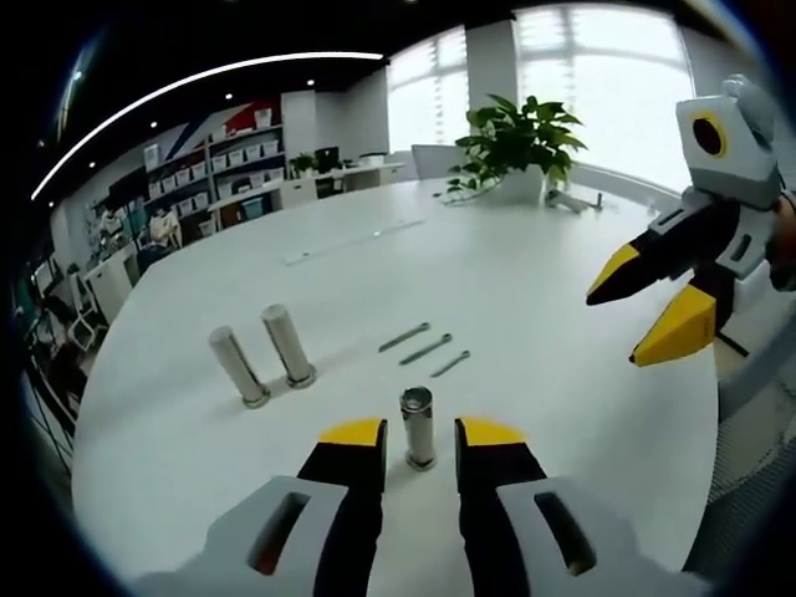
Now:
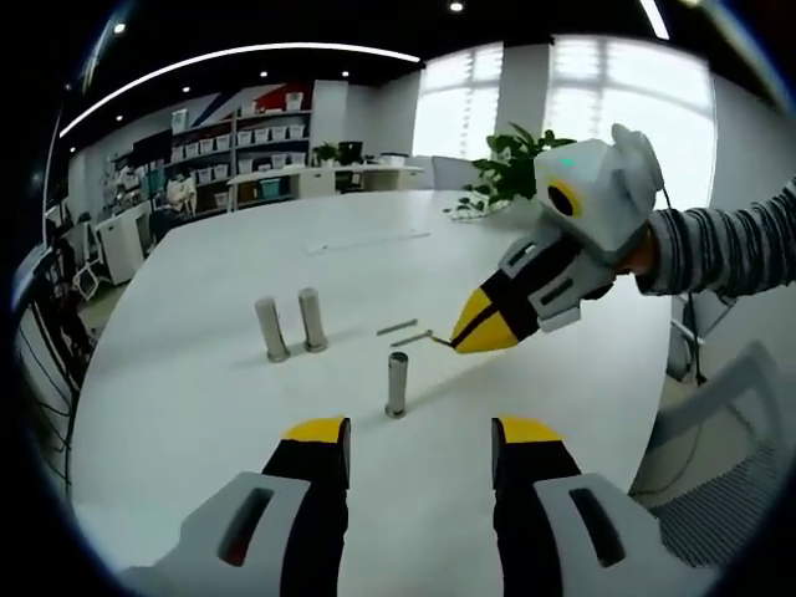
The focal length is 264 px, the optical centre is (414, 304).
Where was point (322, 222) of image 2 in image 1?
[303, 228]
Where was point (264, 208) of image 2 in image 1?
[242, 225]
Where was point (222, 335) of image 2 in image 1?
[193, 378]
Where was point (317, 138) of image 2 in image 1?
[292, 151]
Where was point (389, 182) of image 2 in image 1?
[371, 181]
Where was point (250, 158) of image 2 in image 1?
[229, 182]
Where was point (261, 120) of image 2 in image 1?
[234, 142]
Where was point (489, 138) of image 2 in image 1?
[468, 114]
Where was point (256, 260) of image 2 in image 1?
[232, 281]
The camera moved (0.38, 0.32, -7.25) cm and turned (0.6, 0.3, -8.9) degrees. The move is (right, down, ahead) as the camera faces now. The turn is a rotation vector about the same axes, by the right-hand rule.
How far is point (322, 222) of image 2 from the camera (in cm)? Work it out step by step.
Same point in image 1: (303, 228)
Lens distortion: too large to triangulate
Depth ≈ 66.3 cm
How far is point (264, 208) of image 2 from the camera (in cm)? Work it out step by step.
Same point in image 1: (242, 225)
Lens distortion: too large to triangulate
Depth ≈ 82.0 cm
